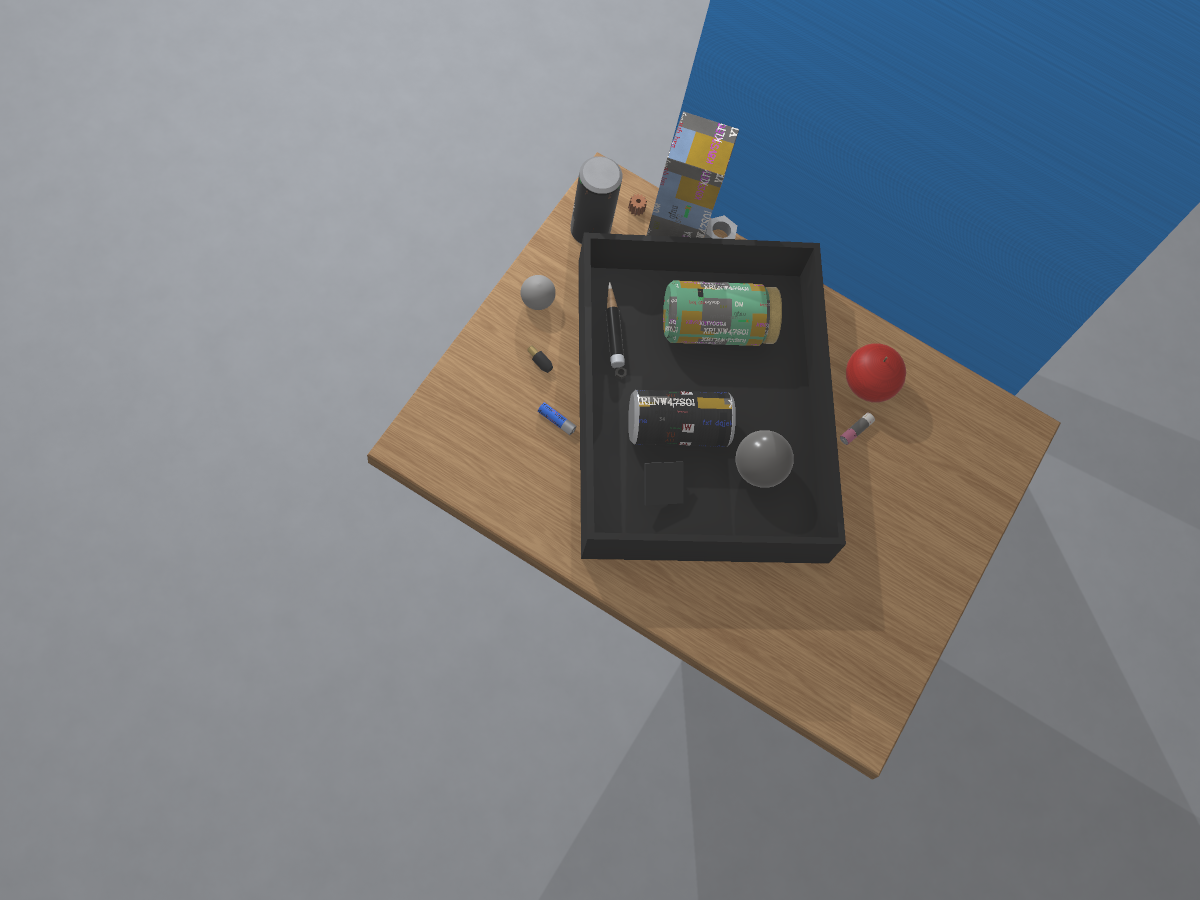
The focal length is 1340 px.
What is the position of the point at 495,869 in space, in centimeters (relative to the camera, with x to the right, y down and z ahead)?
(-16.1, 64.6, 206.9)

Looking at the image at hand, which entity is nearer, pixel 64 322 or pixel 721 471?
pixel 721 471

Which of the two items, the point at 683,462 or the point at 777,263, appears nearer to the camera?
the point at 683,462

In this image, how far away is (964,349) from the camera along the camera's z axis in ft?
7.57

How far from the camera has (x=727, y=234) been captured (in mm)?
1778

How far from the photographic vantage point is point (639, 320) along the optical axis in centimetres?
171.4

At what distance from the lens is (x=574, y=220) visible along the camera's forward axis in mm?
1716

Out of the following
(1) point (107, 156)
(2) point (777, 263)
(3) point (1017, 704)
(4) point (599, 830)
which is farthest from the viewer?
(1) point (107, 156)

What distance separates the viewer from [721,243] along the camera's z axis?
5.530 feet

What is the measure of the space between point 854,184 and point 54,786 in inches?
60.78

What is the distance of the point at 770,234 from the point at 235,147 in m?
1.00

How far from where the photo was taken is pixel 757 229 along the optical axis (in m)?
2.35

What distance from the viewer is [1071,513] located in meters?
2.40

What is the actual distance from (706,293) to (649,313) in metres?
0.10

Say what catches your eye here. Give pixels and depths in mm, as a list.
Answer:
- ball (764,458): 1588 mm
- battery (857,428): 1677 mm

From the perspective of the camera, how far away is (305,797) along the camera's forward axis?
2.08 metres

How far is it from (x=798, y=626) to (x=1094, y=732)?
0.93m

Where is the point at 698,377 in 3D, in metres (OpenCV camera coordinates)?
(0.124, -0.091, 1.692)
